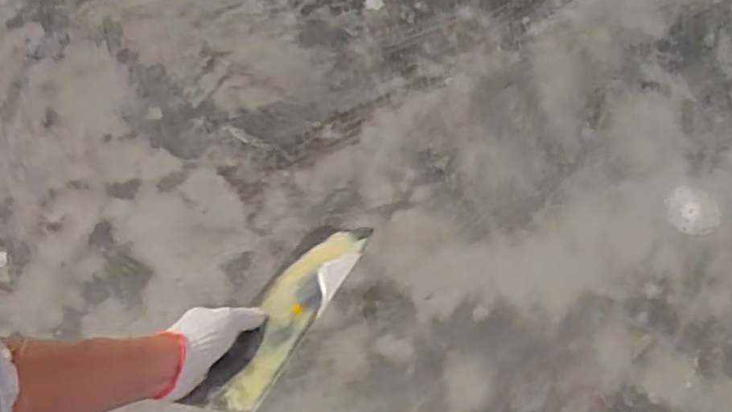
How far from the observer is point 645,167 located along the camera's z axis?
66.63 inches

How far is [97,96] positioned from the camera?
6.365 ft

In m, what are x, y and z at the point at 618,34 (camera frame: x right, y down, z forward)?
(0.770, -0.525, 1.926)

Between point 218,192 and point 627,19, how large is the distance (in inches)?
53.06

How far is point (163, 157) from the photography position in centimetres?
179.7

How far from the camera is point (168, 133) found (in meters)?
1.82

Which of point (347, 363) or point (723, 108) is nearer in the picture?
point (347, 363)

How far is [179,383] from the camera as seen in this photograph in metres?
0.63

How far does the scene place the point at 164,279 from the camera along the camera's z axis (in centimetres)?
158.2

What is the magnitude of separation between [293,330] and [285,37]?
1440mm

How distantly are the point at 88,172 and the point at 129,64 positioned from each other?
1.134 feet

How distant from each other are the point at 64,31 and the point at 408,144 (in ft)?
3.85

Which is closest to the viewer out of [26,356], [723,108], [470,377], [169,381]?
[26,356]

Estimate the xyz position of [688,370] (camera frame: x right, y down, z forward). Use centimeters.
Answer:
(73.2, 37.4, 143.8)

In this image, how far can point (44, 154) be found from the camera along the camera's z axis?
6.125ft

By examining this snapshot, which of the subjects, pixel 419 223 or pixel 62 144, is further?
pixel 62 144

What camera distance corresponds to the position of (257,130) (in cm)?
185.1

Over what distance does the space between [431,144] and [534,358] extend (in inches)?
24.98

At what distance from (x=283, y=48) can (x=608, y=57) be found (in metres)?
0.98

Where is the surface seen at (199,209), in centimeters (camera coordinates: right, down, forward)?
(-44.8, 1.0, 170.7)

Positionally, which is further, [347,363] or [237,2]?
[237,2]

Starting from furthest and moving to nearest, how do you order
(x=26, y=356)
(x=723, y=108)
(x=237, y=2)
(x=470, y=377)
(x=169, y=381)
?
(x=237, y=2) → (x=723, y=108) → (x=470, y=377) → (x=169, y=381) → (x=26, y=356)

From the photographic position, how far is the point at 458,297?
154.8 cm
